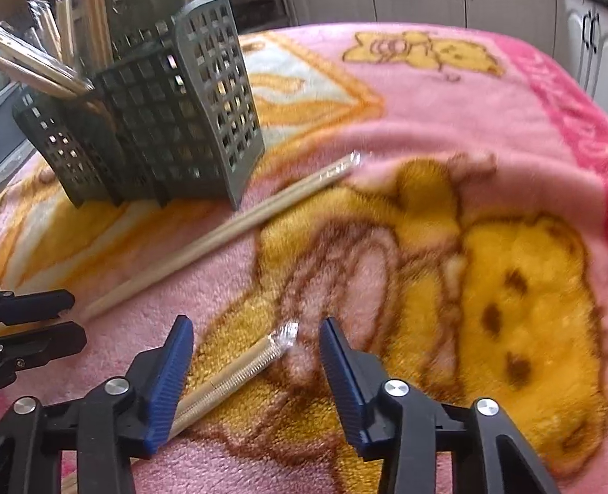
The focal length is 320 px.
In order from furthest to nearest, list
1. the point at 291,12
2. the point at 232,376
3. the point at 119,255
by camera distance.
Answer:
the point at 291,12
the point at 119,255
the point at 232,376

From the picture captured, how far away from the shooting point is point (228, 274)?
0.537ft

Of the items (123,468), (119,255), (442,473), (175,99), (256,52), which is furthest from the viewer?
(256,52)

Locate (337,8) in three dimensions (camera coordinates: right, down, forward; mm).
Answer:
(200, -1086, 1187)

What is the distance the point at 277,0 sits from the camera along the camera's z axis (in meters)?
1.23

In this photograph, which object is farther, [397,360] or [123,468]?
[397,360]

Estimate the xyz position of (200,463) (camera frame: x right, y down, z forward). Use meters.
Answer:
(-0.038, 0.088, 0.104)

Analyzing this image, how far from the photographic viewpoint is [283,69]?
34.2 cm

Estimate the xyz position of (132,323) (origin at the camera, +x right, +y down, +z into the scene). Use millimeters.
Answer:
(-90, 41, 151)

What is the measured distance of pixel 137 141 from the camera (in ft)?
0.57

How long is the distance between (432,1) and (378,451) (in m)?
1.49

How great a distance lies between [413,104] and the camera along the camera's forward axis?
247 mm

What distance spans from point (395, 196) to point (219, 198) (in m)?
0.11

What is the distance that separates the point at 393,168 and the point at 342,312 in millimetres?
95

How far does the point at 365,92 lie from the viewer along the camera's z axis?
0.892ft

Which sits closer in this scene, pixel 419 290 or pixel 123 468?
pixel 123 468

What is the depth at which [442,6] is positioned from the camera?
967 millimetres

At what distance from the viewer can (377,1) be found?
108.2 cm

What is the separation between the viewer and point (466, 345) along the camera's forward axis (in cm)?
12.3

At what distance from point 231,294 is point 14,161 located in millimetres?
813

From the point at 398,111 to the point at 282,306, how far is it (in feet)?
0.62

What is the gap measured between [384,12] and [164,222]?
1.44 metres

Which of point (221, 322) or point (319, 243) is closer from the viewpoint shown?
point (221, 322)
